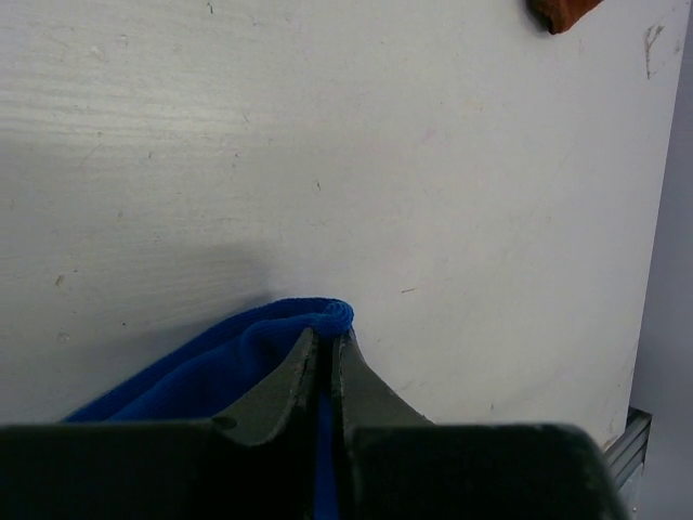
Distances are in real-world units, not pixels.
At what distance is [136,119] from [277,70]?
0.187 ft

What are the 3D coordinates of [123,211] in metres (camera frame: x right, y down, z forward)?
(-0.077, -0.017, 0.140)

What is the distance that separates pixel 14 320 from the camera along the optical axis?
126mm

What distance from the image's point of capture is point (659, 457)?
578 millimetres

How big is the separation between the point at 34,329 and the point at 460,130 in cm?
21.5

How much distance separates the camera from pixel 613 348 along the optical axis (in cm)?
45.6

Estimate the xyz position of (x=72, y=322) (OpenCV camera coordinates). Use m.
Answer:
(-0.092, 0.019, 0.136)

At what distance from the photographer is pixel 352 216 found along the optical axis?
200 mm

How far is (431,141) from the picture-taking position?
0.225m

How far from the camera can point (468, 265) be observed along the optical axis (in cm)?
26.3

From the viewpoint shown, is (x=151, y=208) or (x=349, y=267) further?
(x=349, y=267)

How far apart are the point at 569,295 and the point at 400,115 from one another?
0.804ft

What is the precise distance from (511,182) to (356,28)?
0.486 feet

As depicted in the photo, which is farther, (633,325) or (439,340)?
(633,325)

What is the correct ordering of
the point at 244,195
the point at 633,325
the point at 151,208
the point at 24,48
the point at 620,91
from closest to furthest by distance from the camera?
1. the point at 24,48
2. the point at 151,208
3. the point at 244,195
4. the point at 620,91
5. the point at 633,325

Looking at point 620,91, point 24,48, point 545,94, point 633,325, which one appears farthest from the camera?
point 633,325

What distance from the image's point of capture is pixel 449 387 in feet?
0.899

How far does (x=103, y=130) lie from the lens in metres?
0.132

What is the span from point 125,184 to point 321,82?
89 mm

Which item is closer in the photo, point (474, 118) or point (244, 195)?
point (244, 195)

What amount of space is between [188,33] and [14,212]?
80 millimetres

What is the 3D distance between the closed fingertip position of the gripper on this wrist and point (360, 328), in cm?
6.9

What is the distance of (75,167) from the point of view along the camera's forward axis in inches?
5.09

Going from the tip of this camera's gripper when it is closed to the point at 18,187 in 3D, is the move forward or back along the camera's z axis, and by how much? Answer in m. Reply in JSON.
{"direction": "back", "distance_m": 0.026}

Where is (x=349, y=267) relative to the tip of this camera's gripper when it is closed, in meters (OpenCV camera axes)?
(0.006, -0.023, 0.056)

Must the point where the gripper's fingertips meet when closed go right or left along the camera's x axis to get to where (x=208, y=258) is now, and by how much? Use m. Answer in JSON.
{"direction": "left", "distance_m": 0.047}

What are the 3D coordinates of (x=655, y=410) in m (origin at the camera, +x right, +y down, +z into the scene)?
(0.412, 0.199, 0.569)
